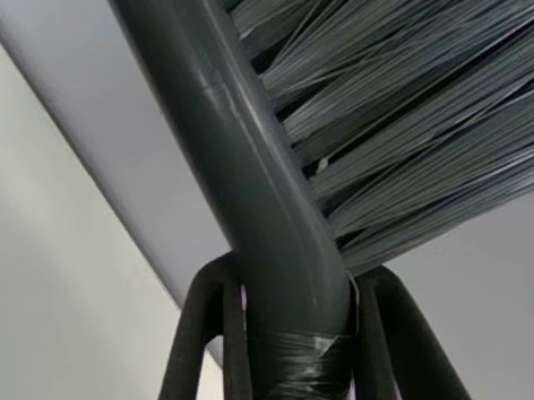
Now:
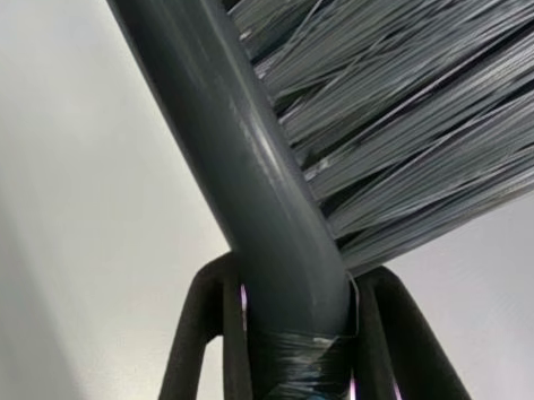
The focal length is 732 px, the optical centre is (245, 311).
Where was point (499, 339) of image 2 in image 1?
hidden
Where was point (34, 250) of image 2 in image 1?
out of view
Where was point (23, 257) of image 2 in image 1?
out of view
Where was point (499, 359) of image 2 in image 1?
hidden
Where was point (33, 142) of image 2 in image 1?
out of view
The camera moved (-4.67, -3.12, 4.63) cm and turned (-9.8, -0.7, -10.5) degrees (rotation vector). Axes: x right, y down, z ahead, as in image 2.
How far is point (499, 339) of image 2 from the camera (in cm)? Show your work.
Same point in image 1: hidden, so can't triangulate
Depth: about 23.5 cm
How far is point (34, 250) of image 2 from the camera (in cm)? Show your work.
Same point in image 1: out of view, so can't triangulate
Depth: about 22.6 cm
